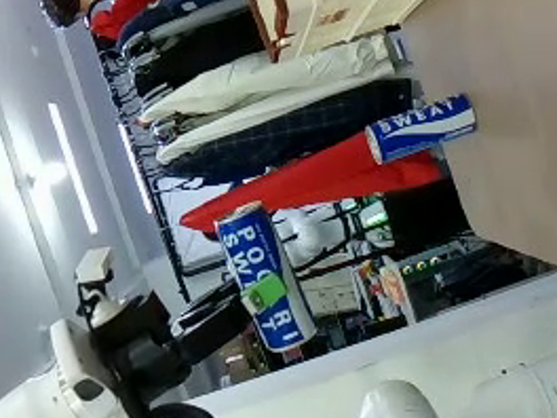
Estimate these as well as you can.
What's the depth to point x=45, y=157?
a) 1.9 m
b) 3.2 m
c) 8.9 m
d) 5.3 m
d) 5.3 m
Work out whether point x=190, y=134 or point x=477, y=260 is the more distant one.
a) point x=190, y=134
b) point x=477, y=260
b) point x=477, y=260
How far are point x=190, y=134 and point x=477, y=260 from each other?
a) 1.2 m
b) 4.3 m
c) 2.2 m
c) 2.2 m
Say the depth of point x=325, y=20.
a) 0.4 m
b) 1.2 m
c) 0.6 m
d) 0.9 m
d) 0.9 m
